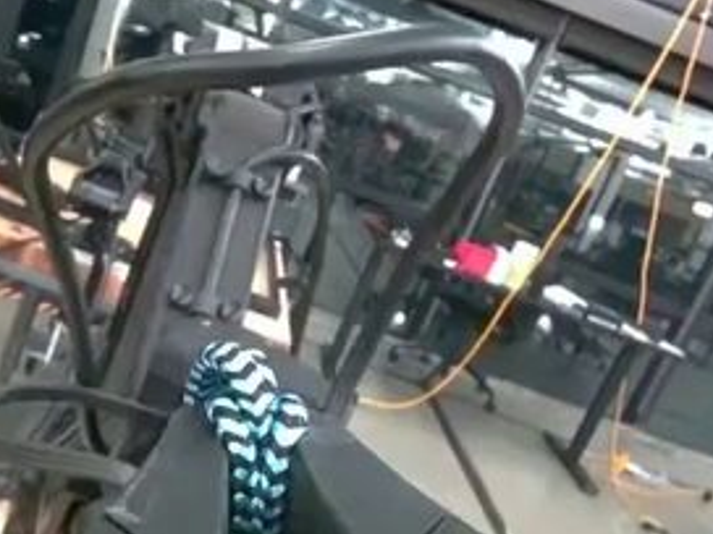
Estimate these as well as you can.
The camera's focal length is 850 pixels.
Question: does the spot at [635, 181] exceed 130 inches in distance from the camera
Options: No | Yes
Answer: Yes

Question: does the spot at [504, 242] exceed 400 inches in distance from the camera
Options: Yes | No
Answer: No

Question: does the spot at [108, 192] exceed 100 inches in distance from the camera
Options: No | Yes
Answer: No

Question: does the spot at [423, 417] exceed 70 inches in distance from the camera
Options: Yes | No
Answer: Yes

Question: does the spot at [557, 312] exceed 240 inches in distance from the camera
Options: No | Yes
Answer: No

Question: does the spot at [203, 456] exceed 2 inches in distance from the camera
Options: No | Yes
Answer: Yes

